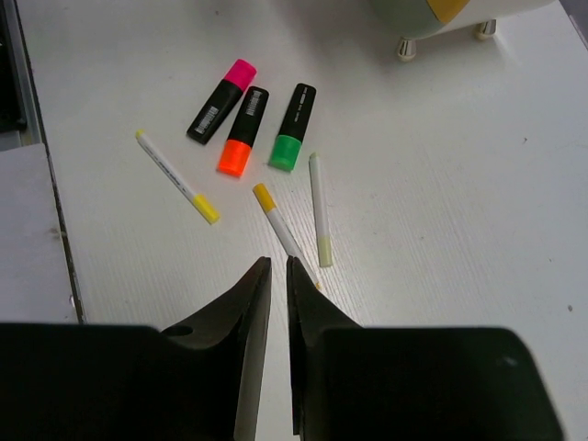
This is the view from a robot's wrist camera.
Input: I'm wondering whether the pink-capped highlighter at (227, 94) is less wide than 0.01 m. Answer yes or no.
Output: No
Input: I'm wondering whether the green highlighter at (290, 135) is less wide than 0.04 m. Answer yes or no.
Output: Yes
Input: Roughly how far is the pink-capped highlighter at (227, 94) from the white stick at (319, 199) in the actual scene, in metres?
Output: 0.150 m
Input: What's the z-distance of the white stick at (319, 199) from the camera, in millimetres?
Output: 380 mm
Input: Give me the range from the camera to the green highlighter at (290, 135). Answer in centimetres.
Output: 38.1 cm
